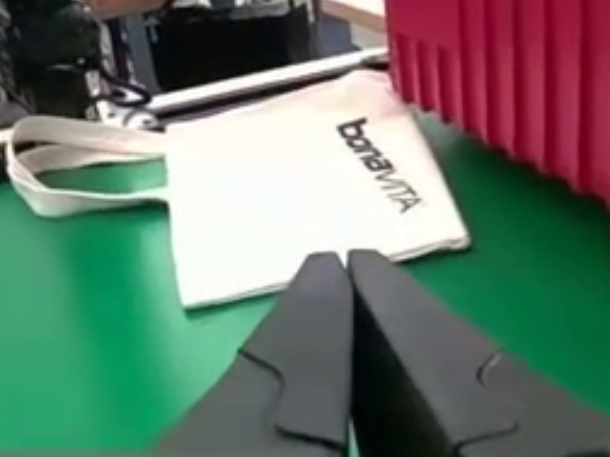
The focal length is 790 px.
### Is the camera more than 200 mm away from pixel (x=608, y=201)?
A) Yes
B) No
A

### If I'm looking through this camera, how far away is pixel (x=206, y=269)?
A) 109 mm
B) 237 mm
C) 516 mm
C

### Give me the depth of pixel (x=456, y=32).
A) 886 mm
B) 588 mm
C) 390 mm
B

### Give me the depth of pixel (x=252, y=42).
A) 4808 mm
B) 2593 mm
B

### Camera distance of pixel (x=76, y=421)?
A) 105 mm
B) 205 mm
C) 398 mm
C

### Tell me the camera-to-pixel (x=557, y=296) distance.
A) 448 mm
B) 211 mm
A

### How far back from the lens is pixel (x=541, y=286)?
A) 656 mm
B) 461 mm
B

